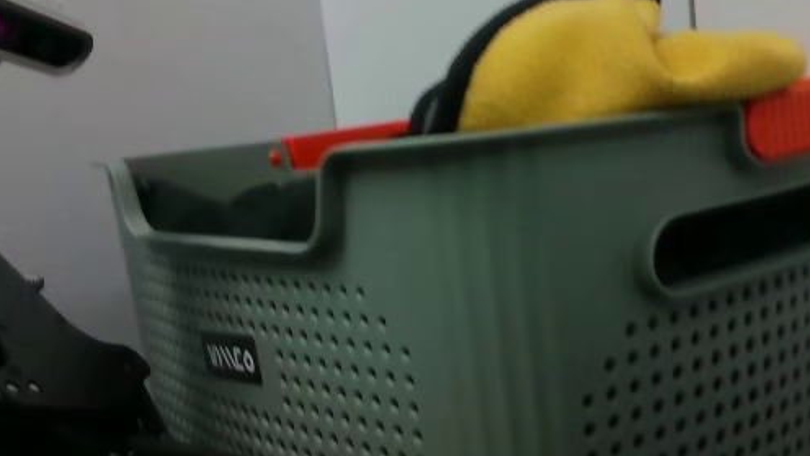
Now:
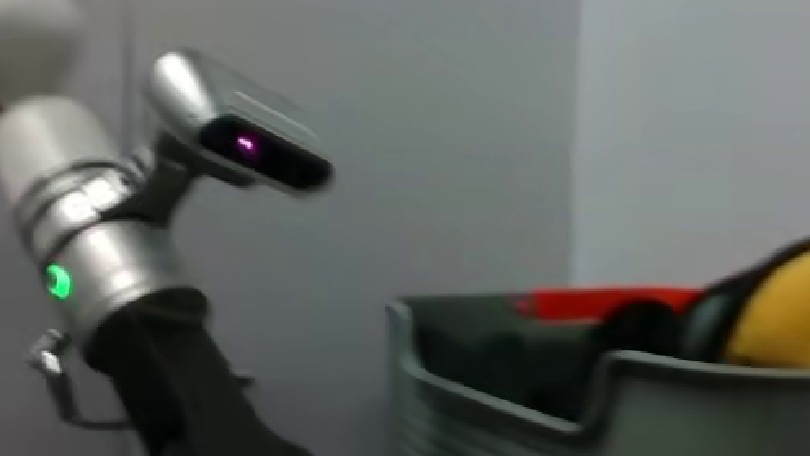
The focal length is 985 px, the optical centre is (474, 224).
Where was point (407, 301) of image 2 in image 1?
[127, 160]
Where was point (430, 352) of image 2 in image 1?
[153, 206]
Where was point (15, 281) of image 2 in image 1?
out of view
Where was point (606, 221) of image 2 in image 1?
[365, 62]
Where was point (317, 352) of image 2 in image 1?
[55, 245]
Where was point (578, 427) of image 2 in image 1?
[310, 243]
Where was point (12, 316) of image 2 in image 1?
out of view
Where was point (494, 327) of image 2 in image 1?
[245, 182]
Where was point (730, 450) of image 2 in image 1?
[468, 228]
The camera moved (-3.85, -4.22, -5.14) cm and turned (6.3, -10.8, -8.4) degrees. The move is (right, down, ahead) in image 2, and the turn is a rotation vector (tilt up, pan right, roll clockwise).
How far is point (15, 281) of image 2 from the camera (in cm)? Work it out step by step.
Same point in image 1: out of view, so can't triangulate
Depth: about 68.9 cm
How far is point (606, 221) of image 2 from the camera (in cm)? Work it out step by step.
Same point in image 1: (365, 62)
Lens distortion: small
Corrected for the turn = (365, 62) rotated by (-6.3, 10.8, 8.4) degrees = (568, 171)
Shift in y = 171 - 221 = -50 px
Pixels from centre = 171 - 224 = -53 px
Depth = (focal length * move down - pixels from centre * move ahead) / shift = (985 * (-4.22) - (-53) * (-5.14)) / (-50) = (-4156.7 - 272.42) / (-50) = -4429.12 / (-50) = 88.6 cm
